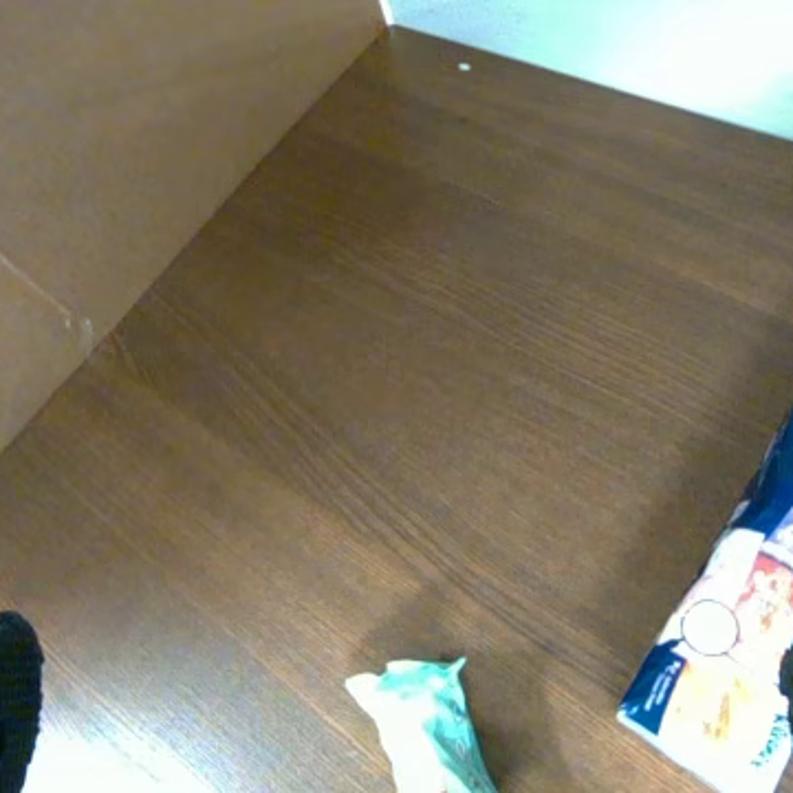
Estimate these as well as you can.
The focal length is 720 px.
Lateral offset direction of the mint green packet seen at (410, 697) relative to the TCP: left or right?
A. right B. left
B
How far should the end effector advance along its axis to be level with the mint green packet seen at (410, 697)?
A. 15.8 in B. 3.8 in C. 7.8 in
C
